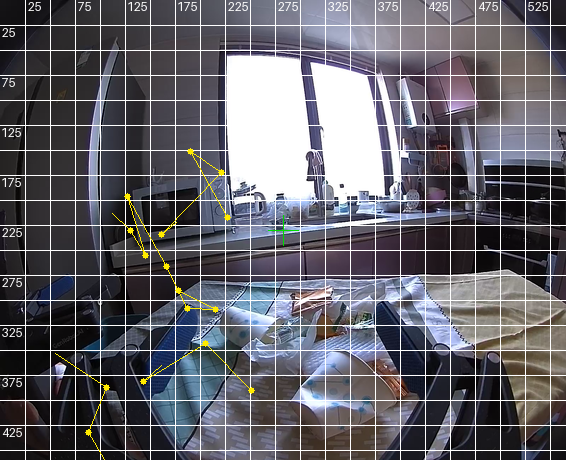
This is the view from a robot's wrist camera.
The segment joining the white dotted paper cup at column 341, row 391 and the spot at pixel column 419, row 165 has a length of 80.9 inches.
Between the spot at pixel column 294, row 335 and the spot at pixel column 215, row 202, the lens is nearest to the spot at pixel column 294, row 335.
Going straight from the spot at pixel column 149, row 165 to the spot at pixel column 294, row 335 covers 52.7 inches.
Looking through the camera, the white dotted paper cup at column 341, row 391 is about 6.5 inches away.
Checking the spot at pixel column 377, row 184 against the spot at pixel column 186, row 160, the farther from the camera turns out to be the spot at pixel column 377, row 184.
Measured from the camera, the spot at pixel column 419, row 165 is 63.4 inches away.
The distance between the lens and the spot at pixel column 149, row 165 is 43.1 inches.
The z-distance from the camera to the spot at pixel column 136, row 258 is 26.2 inches.
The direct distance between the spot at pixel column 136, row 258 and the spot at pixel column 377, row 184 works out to 73.3 inches.
